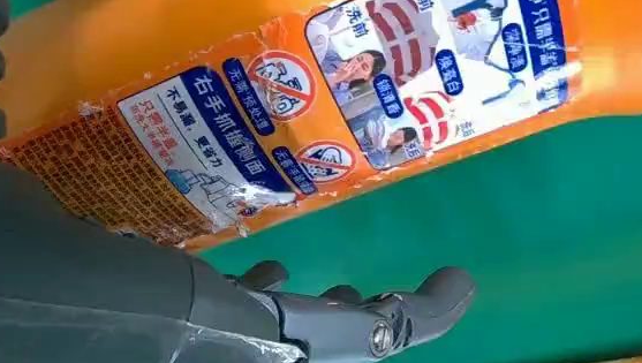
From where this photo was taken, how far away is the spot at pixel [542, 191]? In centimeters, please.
About 19.5 centimeters from the camera.
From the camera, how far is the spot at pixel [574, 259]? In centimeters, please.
21.7 centimeters, roughly.
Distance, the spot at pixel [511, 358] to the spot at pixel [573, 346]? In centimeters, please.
About 3.3 centimeters.
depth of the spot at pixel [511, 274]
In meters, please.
The depth is 0.227 meters.
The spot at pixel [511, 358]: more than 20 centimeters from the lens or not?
Yes.
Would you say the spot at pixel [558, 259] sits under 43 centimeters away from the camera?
Yes.
